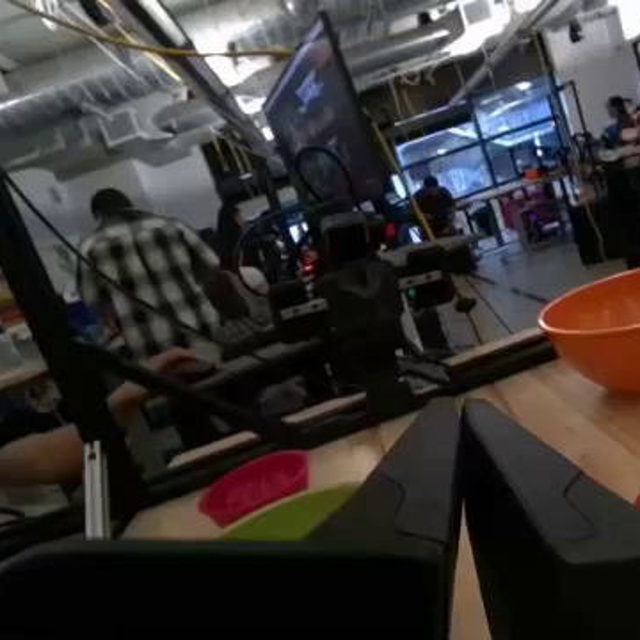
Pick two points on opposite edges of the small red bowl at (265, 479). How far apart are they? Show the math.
True size ~ 11.7 cm
Opposite edges: (199, 511), (306, 462)
Size in the image = sqrt((306 - 199)**2 + (511 - 462)**2) = 118 px
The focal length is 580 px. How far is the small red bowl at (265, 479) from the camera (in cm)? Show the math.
Depth = focal length * true size / size in the image = 580 * 11.7 / 118 = 57.5 cm
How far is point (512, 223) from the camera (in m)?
5.252
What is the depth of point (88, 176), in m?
4.792
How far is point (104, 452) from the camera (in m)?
0.719
